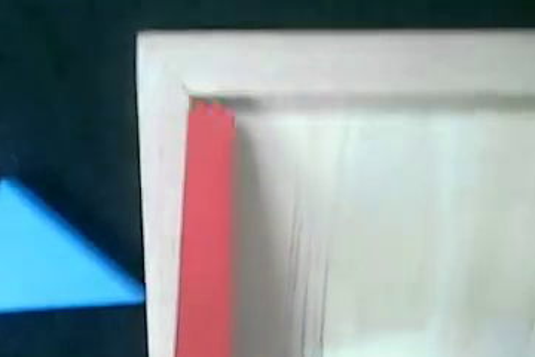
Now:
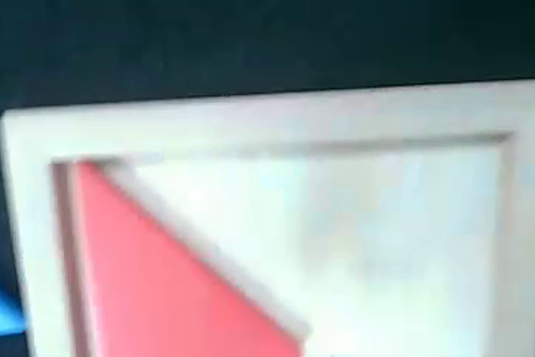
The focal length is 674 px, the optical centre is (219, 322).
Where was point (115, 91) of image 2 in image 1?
[270, 21]
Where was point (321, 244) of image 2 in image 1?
[500, 222]
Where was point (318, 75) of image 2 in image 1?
[522, 14]
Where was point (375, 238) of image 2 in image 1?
out of view
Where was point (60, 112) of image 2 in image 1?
[205, 41]
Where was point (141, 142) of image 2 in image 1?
[300, 83]
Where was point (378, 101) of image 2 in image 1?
out of view
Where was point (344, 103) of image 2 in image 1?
out of view
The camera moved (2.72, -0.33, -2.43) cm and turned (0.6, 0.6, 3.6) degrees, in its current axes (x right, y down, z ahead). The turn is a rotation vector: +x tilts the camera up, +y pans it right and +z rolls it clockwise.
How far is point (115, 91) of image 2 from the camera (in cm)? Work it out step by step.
Same point in image 1: (270, 21)
Lens distortion: small
With the camera's turn undone = (270, 21) rotated by (-0.6, -0.6, -3.6) degrees = (244, 27)
Shift in x = 244 - 115 = 129 px
Pixels from centre = 244 - 219 = 25 px
Depth = (focal length * move right - pixels from centre * move ahead) / shift = (674 * 2.72 - 25 * (-2.43)) / 129 = (1833.28 - (-60.75)) / 129 = 1894.03 / 129 = 14.7 cm
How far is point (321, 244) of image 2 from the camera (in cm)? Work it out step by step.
Same point in image 1: (500, 222)
Lens distortion: small
With the camera's turn undone = (500, 222) rotated by (-0.6, -0.6, -3.6) degrees = (485, 212)
Shift in x = 485 - 321 = 164 px
Pixels from centre = 485 - 219 = 266 px
Depth = (focal length * move right - pixels from centre * move ahead) / shift = (674 * 2.72 - 266 * (-2.43)) / 164 = (1833.28 - (-646.38)) / 164 = 2479.66 / 164 = 15.1 cm
